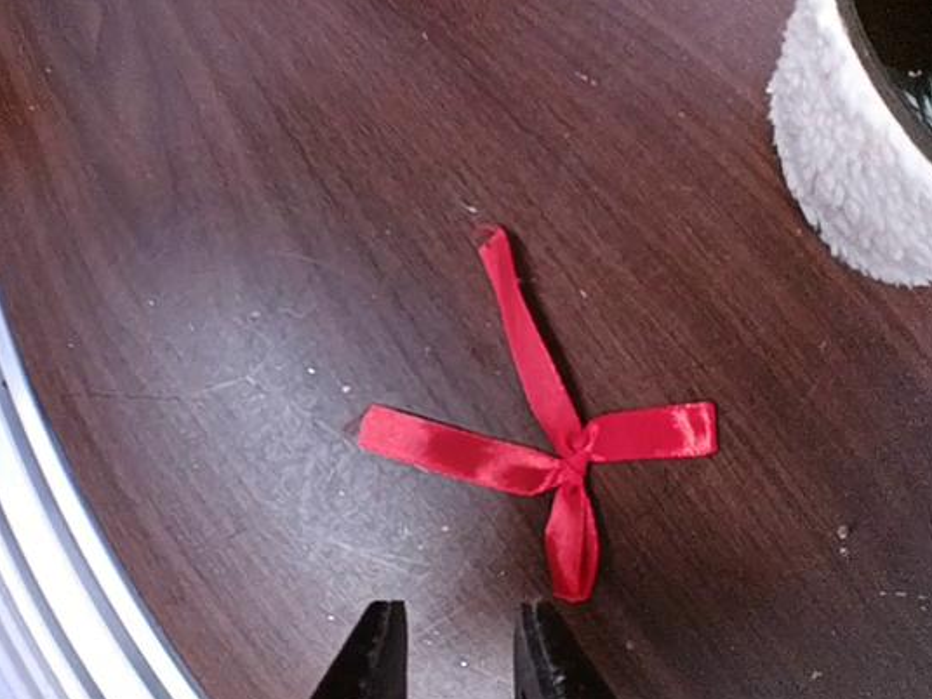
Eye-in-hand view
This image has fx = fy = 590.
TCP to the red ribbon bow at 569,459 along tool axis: 5.7 cm
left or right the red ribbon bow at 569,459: Right
